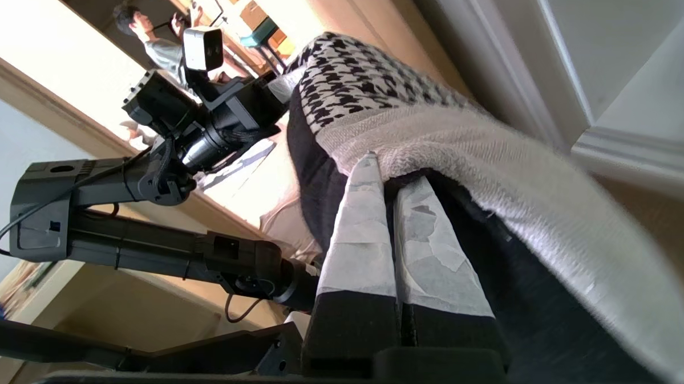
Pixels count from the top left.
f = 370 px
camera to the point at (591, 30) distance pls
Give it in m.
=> 0.838 meters
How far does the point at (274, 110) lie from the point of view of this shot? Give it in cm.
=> 41.9 centimeters
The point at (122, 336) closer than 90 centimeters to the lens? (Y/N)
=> N
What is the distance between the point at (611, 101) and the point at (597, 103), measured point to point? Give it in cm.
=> 4.9 centimeters
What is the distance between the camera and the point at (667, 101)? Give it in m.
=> 0.863 meters
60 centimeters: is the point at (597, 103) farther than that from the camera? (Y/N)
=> Y
